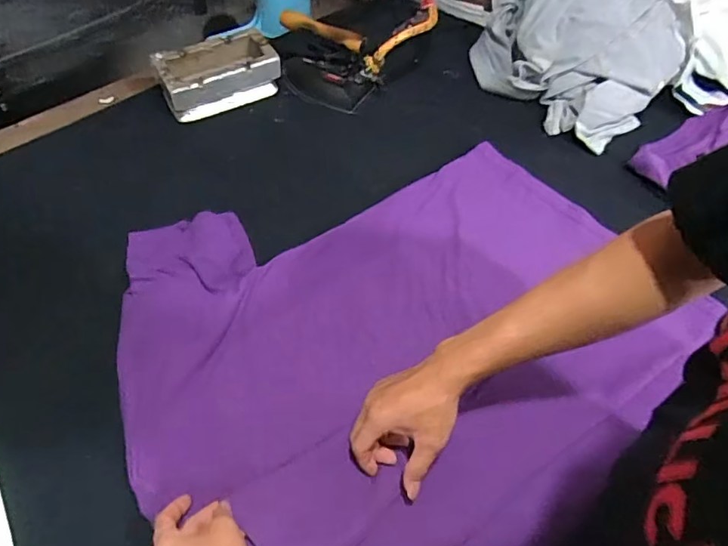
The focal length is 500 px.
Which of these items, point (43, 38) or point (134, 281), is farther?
point (43, 38)

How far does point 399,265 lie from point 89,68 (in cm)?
100.6

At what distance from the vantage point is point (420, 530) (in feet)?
1.81

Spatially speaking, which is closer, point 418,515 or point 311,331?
point 418,515

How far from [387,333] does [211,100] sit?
551mm

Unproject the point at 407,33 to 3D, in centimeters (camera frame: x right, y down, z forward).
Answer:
(7.0, -41.4, 88.7)

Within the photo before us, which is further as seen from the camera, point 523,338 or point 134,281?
point 134,281

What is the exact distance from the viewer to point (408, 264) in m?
0.74

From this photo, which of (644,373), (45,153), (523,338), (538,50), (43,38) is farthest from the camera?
(43,38)

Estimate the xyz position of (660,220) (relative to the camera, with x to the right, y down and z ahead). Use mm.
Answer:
(256, -47, 493)

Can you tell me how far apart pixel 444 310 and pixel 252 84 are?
554 mm

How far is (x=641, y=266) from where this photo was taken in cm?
50.0

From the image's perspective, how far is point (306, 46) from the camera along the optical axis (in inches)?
37.58

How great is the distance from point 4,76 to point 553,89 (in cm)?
115.6

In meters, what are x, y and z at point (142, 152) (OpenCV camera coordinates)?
(-0.408, -0.221, 0.869)

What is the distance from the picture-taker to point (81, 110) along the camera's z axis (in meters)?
0.95

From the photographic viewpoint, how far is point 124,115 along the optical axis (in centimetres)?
87.5

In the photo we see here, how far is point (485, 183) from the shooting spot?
809 millimetres

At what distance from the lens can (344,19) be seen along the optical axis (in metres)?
1.17

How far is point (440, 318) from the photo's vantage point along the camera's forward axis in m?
0.71

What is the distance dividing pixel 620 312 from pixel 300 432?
14.42 inches

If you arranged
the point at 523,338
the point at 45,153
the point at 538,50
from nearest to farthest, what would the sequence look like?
the point at 523,338 < the point at 45,153 < the point at 538,50

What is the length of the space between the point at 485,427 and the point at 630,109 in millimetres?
626
